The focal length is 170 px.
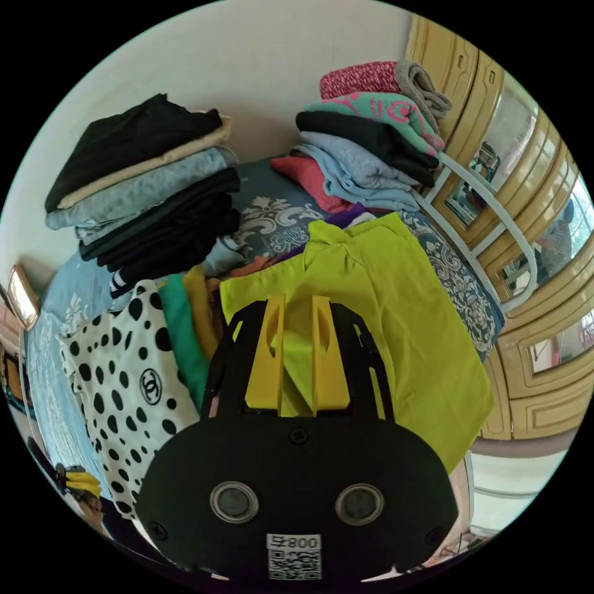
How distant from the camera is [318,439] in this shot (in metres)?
0.043

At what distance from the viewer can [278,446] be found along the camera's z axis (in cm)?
4.1

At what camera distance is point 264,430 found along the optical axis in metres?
0.045
